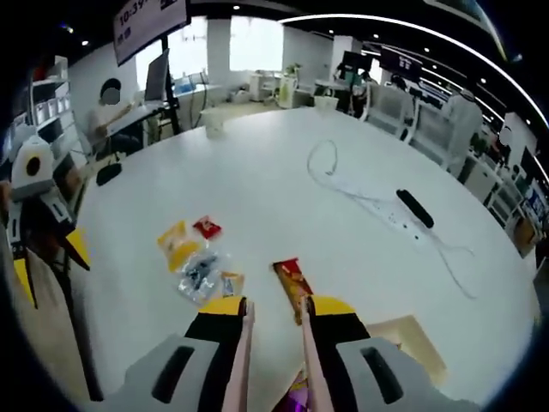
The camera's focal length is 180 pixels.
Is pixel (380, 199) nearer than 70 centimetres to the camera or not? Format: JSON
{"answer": true}
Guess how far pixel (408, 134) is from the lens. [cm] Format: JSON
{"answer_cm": 124.2}
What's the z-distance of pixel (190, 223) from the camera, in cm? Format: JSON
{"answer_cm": 26.7}
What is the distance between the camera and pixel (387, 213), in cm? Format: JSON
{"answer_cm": 30.8}
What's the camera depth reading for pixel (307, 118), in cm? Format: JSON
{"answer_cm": 69.4}
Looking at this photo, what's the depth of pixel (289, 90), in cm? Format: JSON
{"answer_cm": 317.1}
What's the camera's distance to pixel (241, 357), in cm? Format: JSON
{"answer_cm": 5.0}
